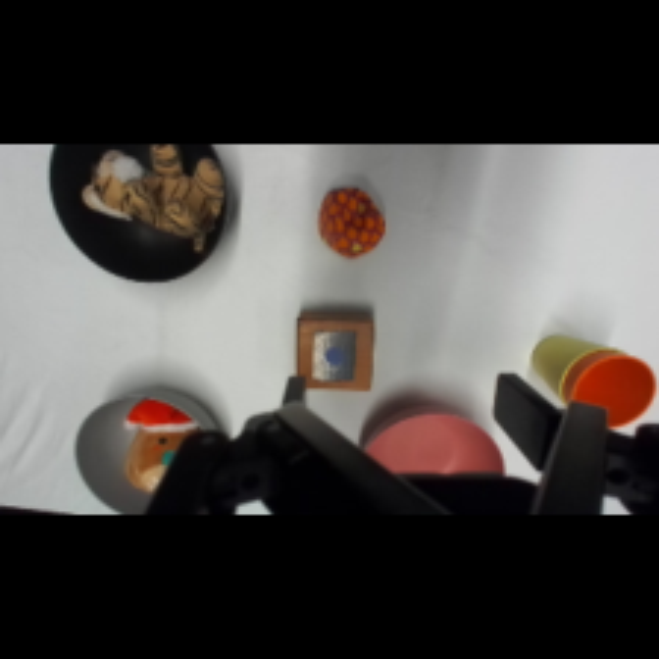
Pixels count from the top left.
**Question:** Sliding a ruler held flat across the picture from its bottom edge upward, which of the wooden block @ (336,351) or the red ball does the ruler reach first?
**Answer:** the wooden block

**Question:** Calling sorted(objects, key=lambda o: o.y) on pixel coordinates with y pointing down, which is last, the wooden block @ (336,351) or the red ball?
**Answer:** the wooden block

